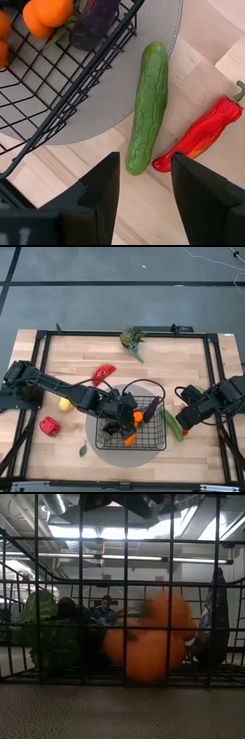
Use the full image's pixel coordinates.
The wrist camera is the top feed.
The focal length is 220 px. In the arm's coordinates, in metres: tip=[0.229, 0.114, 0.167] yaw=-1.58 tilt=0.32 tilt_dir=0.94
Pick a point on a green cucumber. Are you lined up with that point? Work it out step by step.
Green cucumber: at (147, 105)
Going straight down, the gripper lands at: (175, 112)
Gap right in the image ≈ -0.030 m
Gap up in the image ≈ 0.013 m
Image right, in the arm's axes = (cos(yaw), sin(yaw)) = (cos(-1.58), sin(-1.58)) = (-0.009, -1.000)
Image up, in the arm's axes = (-sin(yaw), cos(yaw)) = (1.000, -0.009)
Move = gap right · image right + gap up · image up = -0.030 · (-0.009, -1.000) + 0.013 · (1.000, -0.009) = (0.013, 0.030) m
Goal = tip + move = (0.229, 0.114) + (0.013, 0.030) = (0.242, 0.144) m
Length of the move = √(0.013² + 0.030²) = 0.033 m
Lined up (within 0.02 m)? 0.033 ≥ 0.02, so no
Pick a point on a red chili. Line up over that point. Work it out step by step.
Red chili: at (203, 132)
Going straight down, the gripper lands at: (175, 112)
Gap right in the image ≈ 0.033 m
Gap up in the image ≈ -0.018 m
Image right, in the arm's axes = (cos(yaw), sin(yaw)) = (cos(-1.58), sin(-1.58)) = (-0.009, -1.000)
Image up, in the arm's axes = (-sin(yaw), cos(yaw)) = (1.000, -0.009)
Move = gap right · image right + gap up · image up = 0.033 · (-0.009, -1.000) + (-0.018) · (1.000, -0.009) = (-0.018, -0.033) m
Goal = tip + move = (0.229, 0.114) + (-0.018, -0.033) = (0.211, 0.081) m
Length of the move = √((-0.018)² + (-0.033)²) = 0.038 m
Lined up already (within 0.02 m)? 0.038 ≥ 0.02, so no
